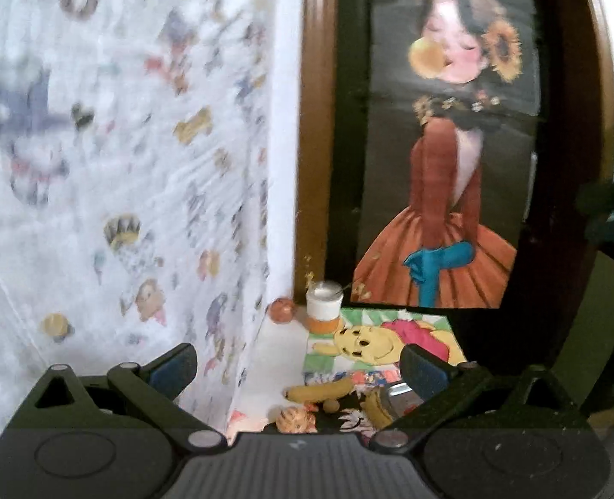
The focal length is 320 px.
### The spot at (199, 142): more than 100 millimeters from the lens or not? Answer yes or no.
yes

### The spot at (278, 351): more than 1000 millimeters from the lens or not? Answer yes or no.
no

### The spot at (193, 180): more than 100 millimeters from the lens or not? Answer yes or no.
yes

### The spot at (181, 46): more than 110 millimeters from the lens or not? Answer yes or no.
yes

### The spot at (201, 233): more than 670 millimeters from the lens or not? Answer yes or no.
no

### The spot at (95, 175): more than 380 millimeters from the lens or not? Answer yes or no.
no

